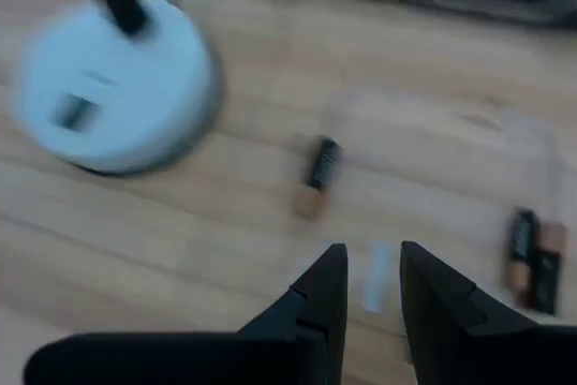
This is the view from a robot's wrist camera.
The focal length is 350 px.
The longest measurement of the black-and-copper battery located at (310, 200) is around 5.0 cm.
The physical width of the black-and-copper battery located at (310, 200) comes out to 1.6 cm.
